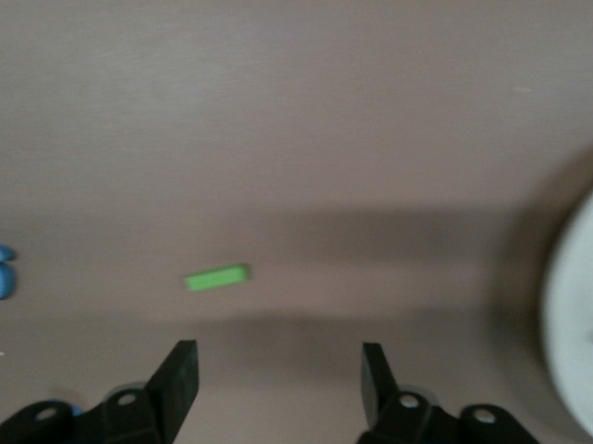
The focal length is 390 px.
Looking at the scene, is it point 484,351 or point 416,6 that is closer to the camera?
point 416,6

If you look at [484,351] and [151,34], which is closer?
[151,34]

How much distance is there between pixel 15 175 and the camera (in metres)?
0.214

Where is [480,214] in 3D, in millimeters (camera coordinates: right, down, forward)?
(102, -4, 213)

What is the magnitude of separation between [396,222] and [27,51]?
0.213 m

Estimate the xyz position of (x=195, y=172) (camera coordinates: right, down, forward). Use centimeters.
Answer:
(-5.4, -2.7, 21.2)

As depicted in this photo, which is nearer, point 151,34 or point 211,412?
point 151,34

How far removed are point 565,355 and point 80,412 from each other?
0.282 m

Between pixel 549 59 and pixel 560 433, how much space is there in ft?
0.718

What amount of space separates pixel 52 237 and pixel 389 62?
20.6 centimetres

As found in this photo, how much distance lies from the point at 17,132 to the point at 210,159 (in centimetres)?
10.3

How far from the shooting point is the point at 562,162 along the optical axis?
20.7 cm

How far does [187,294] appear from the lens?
0.734 ft

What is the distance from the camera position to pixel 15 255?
0.727 feet

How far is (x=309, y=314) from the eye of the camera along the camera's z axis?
0.225 metres

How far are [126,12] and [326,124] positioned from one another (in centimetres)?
11.7

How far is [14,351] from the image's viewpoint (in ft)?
0.758

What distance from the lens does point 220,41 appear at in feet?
0.659

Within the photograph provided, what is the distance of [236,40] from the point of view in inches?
7.90

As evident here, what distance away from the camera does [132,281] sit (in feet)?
0.731

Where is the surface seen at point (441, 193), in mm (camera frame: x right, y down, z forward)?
(79, -16, 212)
